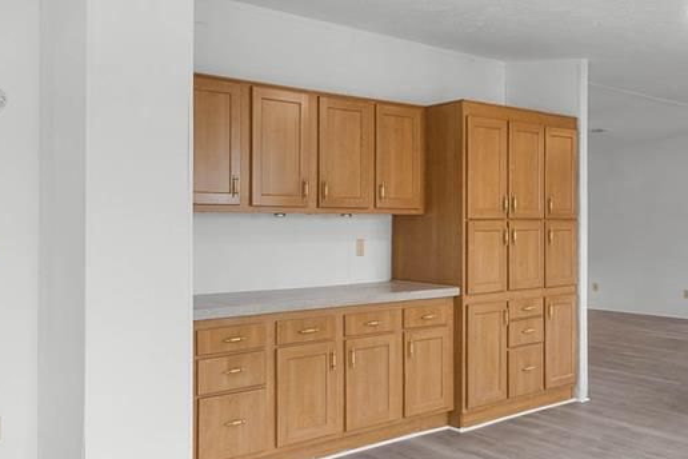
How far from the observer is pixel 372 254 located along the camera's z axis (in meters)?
5.09

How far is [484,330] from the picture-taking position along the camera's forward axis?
4931mm

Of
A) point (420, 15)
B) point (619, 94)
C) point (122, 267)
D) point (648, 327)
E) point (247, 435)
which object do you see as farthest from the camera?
point (648, 327)

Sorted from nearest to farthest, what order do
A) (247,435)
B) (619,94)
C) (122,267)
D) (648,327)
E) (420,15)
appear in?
(122,267) < (247,435) < (420,15) < (619,94) < (648,327)

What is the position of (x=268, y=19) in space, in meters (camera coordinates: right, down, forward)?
(-0.45, -1.24, 4.35)

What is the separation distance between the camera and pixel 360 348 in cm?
424

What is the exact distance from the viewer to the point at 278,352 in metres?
3.84

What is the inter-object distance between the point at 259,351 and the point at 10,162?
1.53m

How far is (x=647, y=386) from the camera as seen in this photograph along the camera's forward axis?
6252mm

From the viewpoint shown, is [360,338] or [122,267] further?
[360,338]

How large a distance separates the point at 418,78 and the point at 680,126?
5.44 m

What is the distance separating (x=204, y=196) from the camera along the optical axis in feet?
12.3

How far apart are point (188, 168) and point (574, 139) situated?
330 cm

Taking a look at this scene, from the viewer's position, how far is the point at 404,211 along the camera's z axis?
15.9 feet

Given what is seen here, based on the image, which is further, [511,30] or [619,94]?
[619,94]

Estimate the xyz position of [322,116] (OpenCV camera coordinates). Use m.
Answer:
(-0.13, -0.66, 4.30)

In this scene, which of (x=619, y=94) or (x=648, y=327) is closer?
(x=619, y=94)

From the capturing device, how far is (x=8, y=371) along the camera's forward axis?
3.41 m

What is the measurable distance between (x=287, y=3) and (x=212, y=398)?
221 cm

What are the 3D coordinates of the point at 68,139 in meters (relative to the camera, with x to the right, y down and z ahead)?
(-1.23, -0.40, 3.20)

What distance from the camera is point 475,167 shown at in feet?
15.8

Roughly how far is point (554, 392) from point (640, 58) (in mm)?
2506

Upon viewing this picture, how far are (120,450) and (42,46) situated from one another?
1927 millimetres
